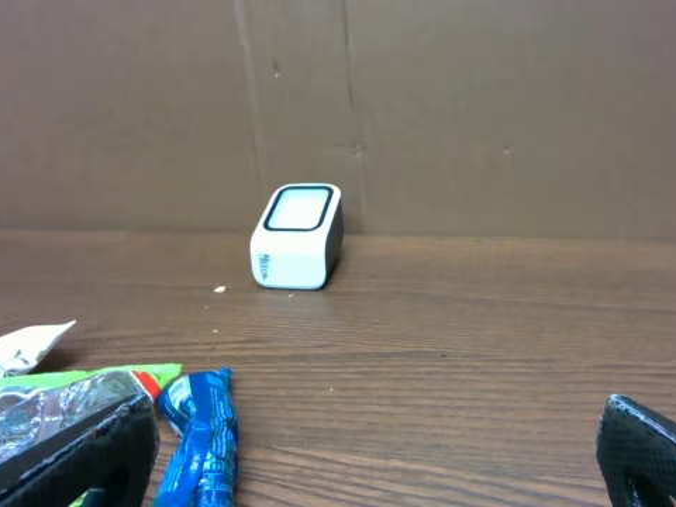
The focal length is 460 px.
1. Say whether the spot at 610,44 is located less than 100 cm from the camera that shot this. Return a boolean.
true
2. How far away from the viewer does the spot at 262,458 sit?
~32.4 cm
3. For this image, is the camera closer to the spot at 558,344 or not, when compared with the spot at 665,141? Return a boolean.
true
4. is the spot at 561,266 closer than 20 cm to the camera
Return a boolean.
false
5. Which has the larger depth value, the spot at 310,213 or the spot at 524,465?
the spot at 310,213
